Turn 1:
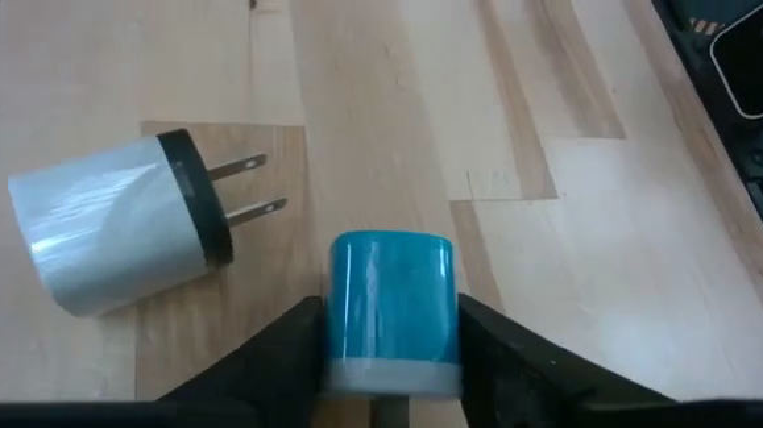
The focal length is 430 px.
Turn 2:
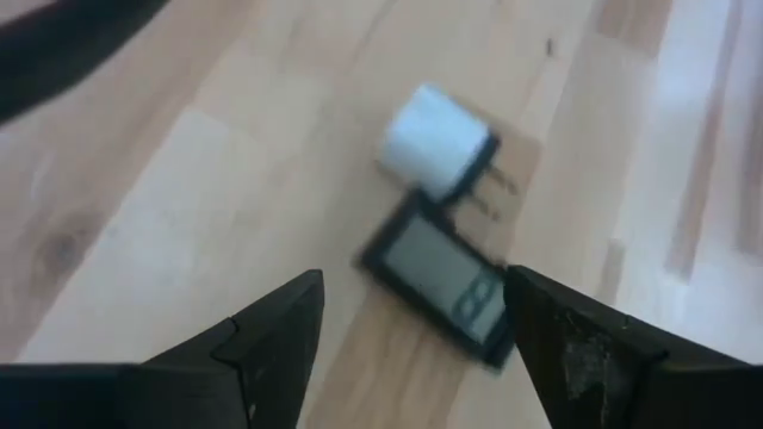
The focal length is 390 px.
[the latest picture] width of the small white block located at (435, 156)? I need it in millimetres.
The width across the small white block located at (435, 156) works out to 35 mm.

